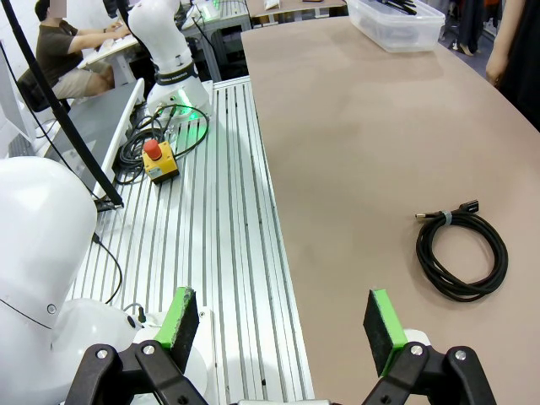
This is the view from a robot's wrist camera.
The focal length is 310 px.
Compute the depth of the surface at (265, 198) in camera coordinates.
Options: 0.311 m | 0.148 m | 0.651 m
0.651 m
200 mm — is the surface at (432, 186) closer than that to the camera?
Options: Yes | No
No
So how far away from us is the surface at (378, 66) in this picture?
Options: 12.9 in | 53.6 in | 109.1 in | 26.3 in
26.3 in
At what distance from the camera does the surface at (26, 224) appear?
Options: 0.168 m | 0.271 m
0.168 m
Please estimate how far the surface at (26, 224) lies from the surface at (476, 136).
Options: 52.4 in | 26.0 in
26.0 in
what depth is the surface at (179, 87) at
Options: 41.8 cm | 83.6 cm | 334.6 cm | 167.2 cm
83.6 cm
